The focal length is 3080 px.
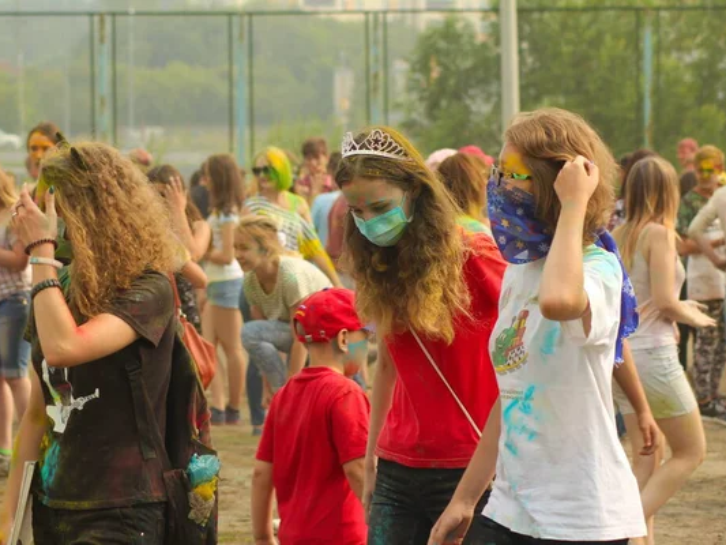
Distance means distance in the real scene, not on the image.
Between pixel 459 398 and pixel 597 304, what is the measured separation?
5.93ft

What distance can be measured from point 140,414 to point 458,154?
4398mm

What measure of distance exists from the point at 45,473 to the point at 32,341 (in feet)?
1.38

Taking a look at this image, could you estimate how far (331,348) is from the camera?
10112 millimetres

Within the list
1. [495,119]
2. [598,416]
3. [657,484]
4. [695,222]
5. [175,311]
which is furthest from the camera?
[495,119]

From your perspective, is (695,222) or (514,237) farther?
(695,222)

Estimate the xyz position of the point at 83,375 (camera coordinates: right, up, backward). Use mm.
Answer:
(-730, -269, -8056)

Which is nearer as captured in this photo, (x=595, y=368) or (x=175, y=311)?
(x=595, y=368)

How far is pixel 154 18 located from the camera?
47.9 metres

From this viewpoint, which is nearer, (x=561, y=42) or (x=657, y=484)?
(x=657, y=484)

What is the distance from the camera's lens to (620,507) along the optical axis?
6.99 m

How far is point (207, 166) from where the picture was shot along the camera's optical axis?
846 inches

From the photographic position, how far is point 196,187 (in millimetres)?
28763

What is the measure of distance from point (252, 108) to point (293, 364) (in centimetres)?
3137

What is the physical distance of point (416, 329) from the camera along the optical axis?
863 cm

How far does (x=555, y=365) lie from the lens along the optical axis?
275 inches

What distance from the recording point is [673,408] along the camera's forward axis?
13520mm

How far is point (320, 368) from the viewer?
10.1 meters

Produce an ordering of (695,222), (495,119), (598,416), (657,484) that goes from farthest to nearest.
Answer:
(495,119), (695,222), (657,484), (598,416)

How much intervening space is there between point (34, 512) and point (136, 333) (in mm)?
642

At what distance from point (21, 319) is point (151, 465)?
1013 cm

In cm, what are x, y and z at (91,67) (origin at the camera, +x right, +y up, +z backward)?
(-421, 319, -4791)

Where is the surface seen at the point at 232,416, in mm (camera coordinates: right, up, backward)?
(-944, -1037, -22251)
